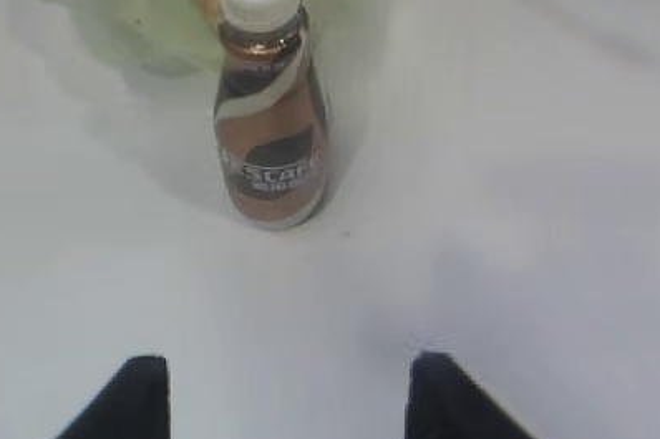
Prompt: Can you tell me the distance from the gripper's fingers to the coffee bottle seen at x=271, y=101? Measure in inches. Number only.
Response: 9.5

